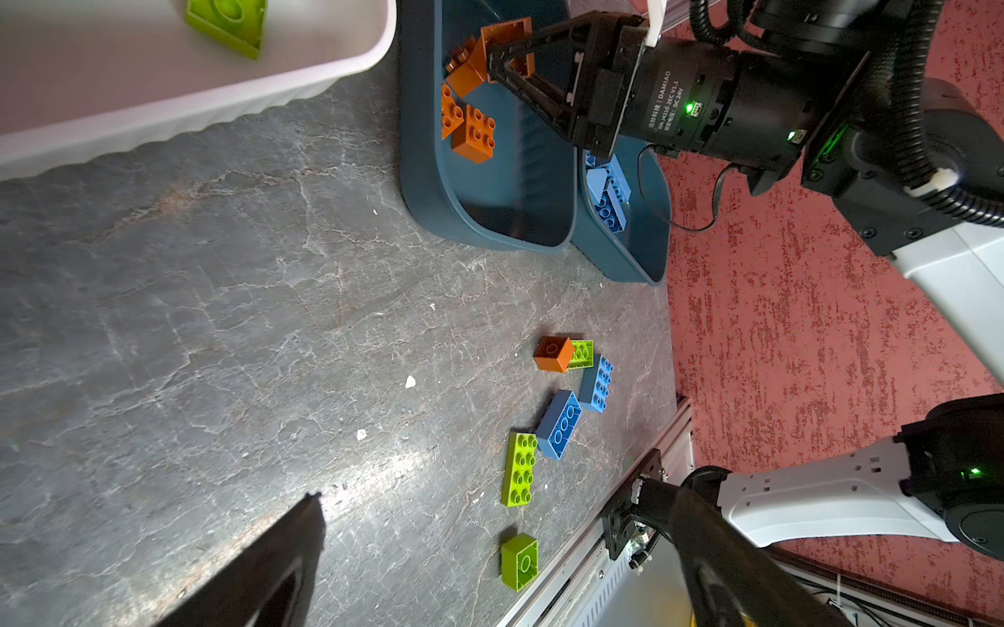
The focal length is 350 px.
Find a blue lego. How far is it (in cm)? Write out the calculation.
Position in the image: (559, 421)
Edge pixels: (543, 454), (573, 394)
Size in the image = sqrt((573 - 543)^2 + (454 - 394)^2) = 67 px
Actual size ≈ 7.1 cm
Distance from the camera = focal length * actual size / size in the image = 350 * 7.1 / 67 = 37.1 cm
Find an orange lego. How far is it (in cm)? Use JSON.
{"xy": [556, 349], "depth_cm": 38.3}
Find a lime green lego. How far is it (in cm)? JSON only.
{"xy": [235, 27], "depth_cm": 18.6}
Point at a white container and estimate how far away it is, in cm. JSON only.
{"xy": [113, 79], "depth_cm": 16.2}
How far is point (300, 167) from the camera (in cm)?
22.1
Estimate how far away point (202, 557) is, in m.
0.18
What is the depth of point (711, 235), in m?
0.71
